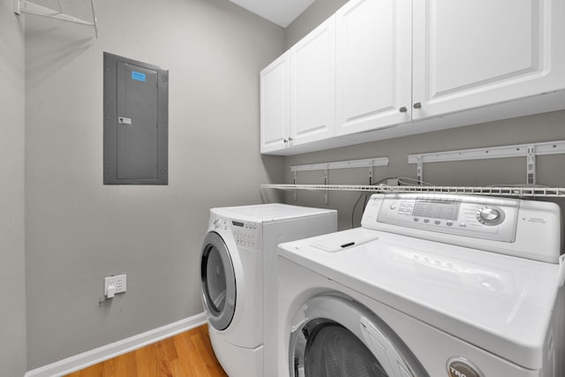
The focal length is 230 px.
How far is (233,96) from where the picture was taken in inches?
81.5

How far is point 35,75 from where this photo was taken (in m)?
1.31

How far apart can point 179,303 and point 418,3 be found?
7.81 feet

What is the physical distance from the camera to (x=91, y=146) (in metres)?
1.47

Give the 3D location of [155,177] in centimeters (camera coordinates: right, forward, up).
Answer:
(-94, 169, 8)

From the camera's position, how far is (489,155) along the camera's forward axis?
1117mm

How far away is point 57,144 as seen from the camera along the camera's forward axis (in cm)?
138

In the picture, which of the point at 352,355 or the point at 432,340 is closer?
the point at 432,340

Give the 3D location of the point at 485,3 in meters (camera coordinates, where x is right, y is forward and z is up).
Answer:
(0.75, 0.85, 0.69)

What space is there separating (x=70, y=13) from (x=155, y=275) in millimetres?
1792

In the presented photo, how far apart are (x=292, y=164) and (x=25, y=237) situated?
1954 millimetres

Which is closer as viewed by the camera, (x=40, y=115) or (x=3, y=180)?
(x=3, y=180)

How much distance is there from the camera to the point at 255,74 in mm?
2205

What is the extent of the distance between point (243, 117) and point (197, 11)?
2.93 feet

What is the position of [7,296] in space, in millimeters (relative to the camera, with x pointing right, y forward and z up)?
(-1316, 1093, -515)

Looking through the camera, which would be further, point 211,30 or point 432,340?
point 211,30

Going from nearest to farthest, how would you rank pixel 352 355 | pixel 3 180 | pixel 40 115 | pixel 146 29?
pixel 352 355 < pixel 3 180 < pixel 40 115 < pixel 146 29

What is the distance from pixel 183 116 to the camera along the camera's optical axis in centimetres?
181

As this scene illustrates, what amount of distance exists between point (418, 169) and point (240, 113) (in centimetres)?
153

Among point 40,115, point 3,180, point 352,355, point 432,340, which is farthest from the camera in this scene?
point 40,115

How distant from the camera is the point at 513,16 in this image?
79 cm

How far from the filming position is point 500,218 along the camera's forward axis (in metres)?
0.82

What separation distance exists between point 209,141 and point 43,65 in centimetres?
104
